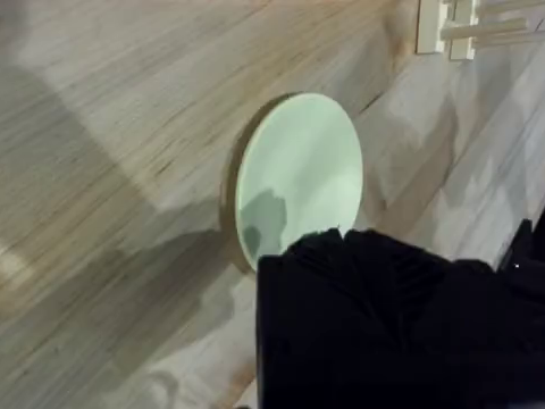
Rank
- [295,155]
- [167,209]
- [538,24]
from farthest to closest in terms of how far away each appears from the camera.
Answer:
[538,24] → [295,155] → [167,209]

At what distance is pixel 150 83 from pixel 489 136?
445 millimetres

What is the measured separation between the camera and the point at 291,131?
23.2 centimetres

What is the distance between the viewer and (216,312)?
0.723 feet

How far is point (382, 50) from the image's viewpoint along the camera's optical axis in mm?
297

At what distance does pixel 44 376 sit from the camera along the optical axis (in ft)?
0.516

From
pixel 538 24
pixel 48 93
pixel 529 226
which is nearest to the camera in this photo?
pixel 48 93

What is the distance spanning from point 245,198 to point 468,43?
10.76 inches

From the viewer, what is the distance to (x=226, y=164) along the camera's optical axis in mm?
208

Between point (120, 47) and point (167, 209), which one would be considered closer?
point (120, 47)

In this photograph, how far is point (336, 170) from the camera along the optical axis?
271 mm

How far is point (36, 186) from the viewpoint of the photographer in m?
0.144

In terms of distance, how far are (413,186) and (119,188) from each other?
0.277 metres

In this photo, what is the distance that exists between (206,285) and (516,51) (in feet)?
1.625

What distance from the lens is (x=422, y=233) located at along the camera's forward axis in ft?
1.315

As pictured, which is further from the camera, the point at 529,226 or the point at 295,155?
the point at 529,226

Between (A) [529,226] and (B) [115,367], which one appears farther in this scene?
(A) [529,226]

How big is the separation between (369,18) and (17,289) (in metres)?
0.258

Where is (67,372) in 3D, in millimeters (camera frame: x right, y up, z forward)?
(-84, -69, 164)

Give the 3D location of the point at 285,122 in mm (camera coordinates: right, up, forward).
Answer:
(7, 45, 226)

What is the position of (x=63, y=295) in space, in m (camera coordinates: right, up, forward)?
(-0.082, -0.036, 0.158)

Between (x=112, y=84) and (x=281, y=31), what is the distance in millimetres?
102

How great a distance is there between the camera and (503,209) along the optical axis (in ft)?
1.922
